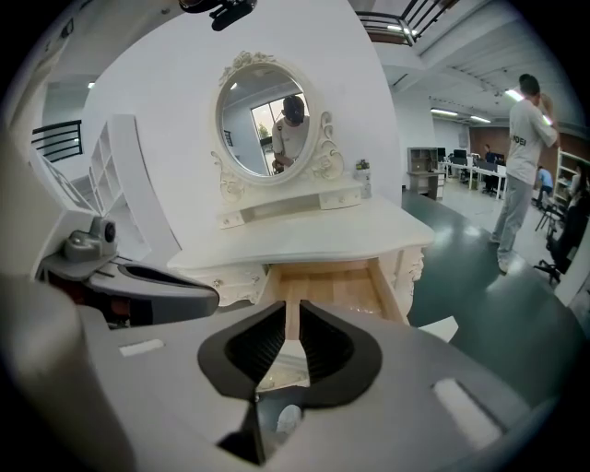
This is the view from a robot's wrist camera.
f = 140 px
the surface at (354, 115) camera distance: 48.2 centimeters.
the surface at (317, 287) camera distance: 40.4 centimeters.
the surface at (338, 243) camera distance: 34.2 centimeters.
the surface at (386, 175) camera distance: 57.8 centimeters.
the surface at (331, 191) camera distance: 53.2 centimeters.
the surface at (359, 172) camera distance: 56.7 centimeters.
